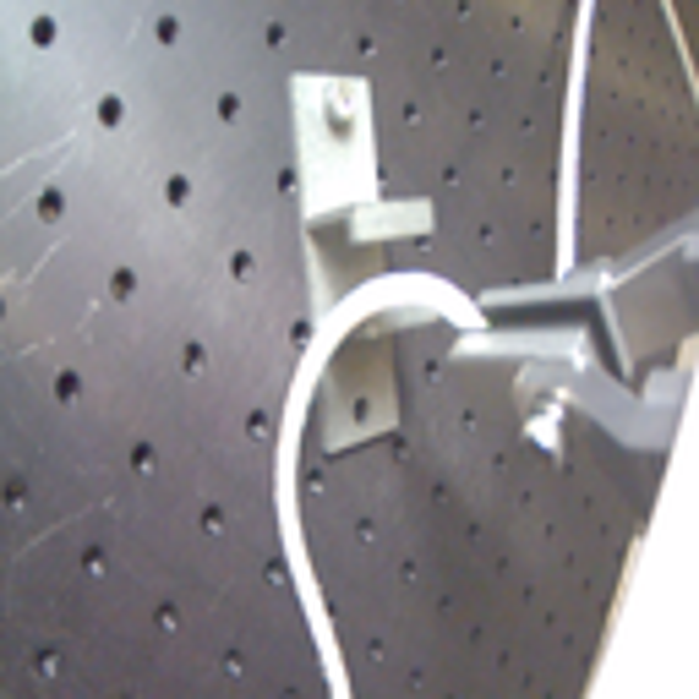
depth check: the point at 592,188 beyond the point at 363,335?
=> yes
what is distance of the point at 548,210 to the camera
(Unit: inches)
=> 9.7 in
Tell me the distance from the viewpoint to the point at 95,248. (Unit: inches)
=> 5.3 in
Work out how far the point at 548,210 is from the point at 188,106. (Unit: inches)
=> 6.5 in
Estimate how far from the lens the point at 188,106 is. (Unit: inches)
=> 5.8 in
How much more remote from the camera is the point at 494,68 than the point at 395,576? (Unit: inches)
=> 1.4 in
